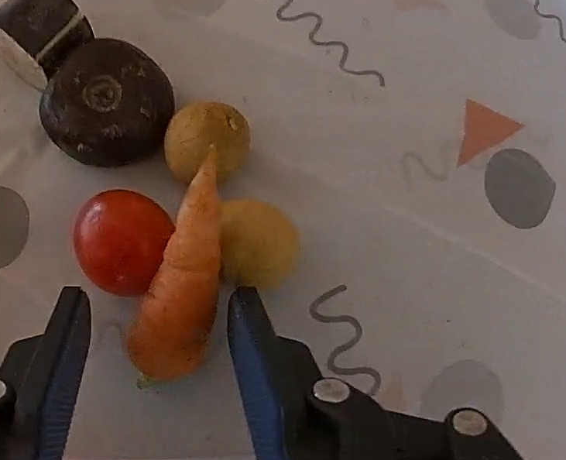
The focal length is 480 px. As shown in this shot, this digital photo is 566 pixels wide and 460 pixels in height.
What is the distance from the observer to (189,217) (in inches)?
4.57

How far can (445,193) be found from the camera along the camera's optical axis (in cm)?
15.7

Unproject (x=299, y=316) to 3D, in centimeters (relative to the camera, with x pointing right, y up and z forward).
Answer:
(0.5, -2.6, 14.1)

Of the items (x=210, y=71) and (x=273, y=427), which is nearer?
(x=273, y=427)

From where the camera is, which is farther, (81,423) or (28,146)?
(28,146)

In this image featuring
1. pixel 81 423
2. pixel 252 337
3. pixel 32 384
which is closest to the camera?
pixel 32 384

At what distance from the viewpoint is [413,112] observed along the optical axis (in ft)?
0.54

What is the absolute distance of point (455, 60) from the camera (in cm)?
17.4

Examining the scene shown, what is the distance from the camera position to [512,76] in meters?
0.17

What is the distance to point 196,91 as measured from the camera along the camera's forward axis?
160 mm

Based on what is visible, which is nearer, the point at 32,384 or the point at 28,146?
the point at 32,384

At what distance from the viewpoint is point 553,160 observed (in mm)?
165

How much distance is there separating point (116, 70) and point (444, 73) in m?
0.12

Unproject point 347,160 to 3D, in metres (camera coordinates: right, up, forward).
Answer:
(0.022, 0.022, 0.157)

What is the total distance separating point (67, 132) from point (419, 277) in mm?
119

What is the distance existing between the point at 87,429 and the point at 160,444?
0.02 m

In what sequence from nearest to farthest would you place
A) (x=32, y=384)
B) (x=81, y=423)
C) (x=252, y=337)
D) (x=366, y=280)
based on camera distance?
(x=32, y=384) → (x=252, y=337) → (x=81, y=423) → (x=366, y=280)

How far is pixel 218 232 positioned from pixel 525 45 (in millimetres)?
161

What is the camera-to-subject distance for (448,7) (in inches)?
7.20

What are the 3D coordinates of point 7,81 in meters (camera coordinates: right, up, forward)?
(-0.104, 0.056, 0.154)

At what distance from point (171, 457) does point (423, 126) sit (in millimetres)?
135

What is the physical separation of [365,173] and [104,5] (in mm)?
124

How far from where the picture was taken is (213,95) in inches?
6.31
